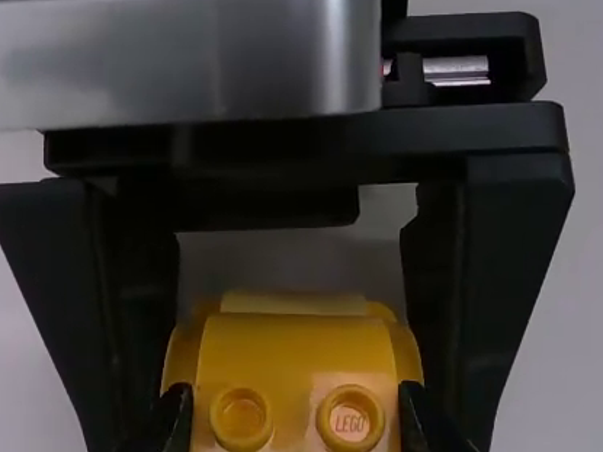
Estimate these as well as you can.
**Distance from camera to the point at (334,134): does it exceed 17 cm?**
no

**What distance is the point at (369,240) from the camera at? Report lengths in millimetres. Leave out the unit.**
176

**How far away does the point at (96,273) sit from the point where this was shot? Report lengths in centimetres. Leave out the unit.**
9.9

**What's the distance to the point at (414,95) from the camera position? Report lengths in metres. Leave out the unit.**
0.100

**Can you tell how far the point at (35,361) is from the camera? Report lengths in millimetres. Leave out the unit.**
151

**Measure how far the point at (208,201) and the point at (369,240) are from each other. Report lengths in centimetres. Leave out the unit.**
5.6

